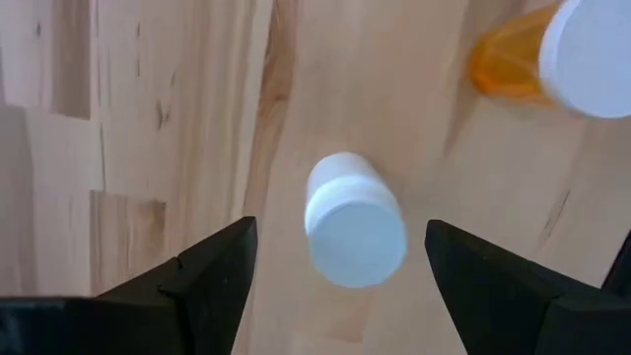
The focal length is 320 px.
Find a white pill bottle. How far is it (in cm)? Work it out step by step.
Pixel: (354, 222)
Edge pixels: (306, 230), (399, 209)
Span in pixels = sqrt((399 - 306)^2 + (230 - 209)^2) = 95 px
Actual span: about 3.4 cm
Distance from the camera = focal length * actual span / span in pixels = 320 * 3.4 / 95 = 11.5 cm
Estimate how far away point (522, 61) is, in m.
0.118
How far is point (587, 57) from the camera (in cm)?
10.1
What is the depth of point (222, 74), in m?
0.164
